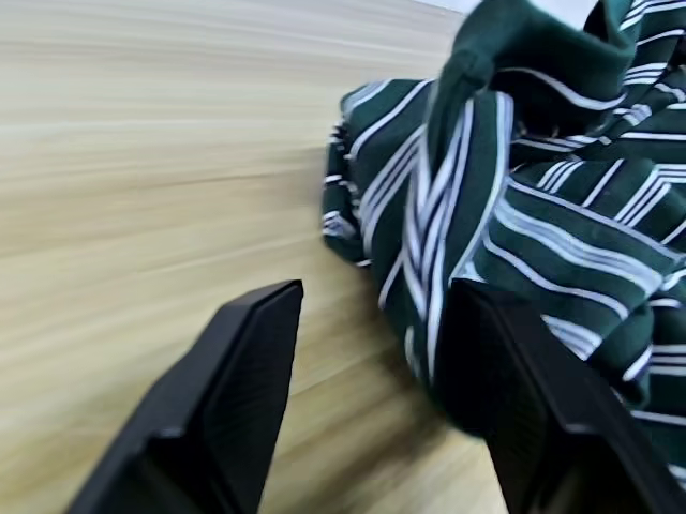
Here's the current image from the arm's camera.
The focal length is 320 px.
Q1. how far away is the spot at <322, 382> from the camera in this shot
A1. From the lens, the spot at <322, 382> is about 0.11 m away.

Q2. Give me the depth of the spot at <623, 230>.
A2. Seen from the camera, the spot at <623, 230> lies at a depth of 0.12 m.

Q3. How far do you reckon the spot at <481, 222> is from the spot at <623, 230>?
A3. The distance of the spot at <481, 222> from the spot at <623, 230> is about 0.07 m.

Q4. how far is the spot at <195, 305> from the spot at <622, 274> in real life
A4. The Euclidean distance from the spot at <622, 274> to the spot at <195, 305> measures 0.15 m.

